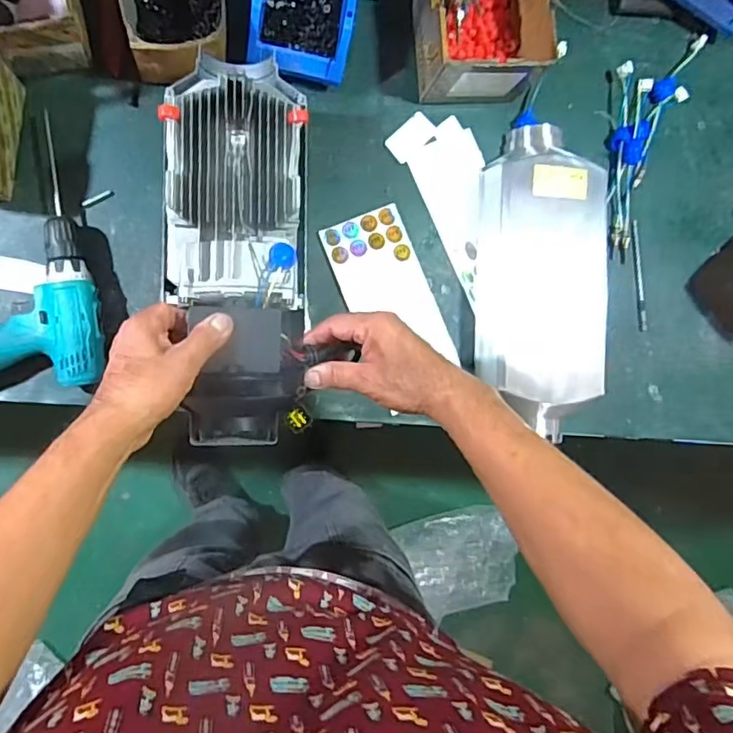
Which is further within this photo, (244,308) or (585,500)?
(244,308)

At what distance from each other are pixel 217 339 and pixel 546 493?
0.282m

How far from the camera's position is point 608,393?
2.559 ft

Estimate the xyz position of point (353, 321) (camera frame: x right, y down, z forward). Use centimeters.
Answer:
(-1.3, -4.0, 50.1)

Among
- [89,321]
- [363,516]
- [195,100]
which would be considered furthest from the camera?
[363,516]

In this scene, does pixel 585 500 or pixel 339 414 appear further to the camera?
pixel 339 414

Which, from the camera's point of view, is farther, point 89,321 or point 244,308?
point 89,321

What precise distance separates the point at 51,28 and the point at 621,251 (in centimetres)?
72.3

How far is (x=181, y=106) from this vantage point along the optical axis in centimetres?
48.0

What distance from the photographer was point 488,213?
2.364 feet

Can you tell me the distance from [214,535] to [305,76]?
2.445ft

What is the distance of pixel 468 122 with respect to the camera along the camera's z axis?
0.725 metres

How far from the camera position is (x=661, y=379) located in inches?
31.24

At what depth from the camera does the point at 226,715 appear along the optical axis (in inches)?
10.84

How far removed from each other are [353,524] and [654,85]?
70.4 cm

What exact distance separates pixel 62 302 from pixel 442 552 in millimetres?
1089

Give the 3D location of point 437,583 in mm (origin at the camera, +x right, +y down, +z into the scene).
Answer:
(160, 504, 1380)

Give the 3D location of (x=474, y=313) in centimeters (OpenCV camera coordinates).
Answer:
(13.5, -6.9, 73.5)

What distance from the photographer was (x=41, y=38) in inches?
21.76

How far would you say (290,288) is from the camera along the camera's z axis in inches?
20.29

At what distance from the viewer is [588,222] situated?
0.682 meters

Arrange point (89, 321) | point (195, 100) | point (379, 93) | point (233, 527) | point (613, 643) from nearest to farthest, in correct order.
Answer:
point (613, 643) < point (195, 100) < point (89, 321) < point (379, 93) < point (233, 527)

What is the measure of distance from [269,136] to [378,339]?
0.696 ft
